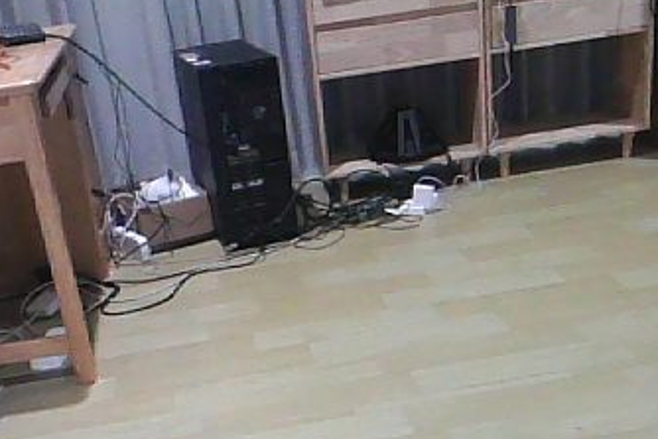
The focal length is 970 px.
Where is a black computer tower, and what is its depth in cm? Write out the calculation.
Location: (229, 81)
Edges: (222, 43), (256, 245)
Apparent span = sqrt((256 - 222)**2 + (245 - 43)**2) = 205 px
True span ~ 65.4 cm
Depth = focal length * true span / apparent span = 970 * 65.4 / 205 = 309.5 cm
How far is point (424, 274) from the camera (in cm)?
277.9
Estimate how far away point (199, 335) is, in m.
2.574
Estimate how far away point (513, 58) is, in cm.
353.7
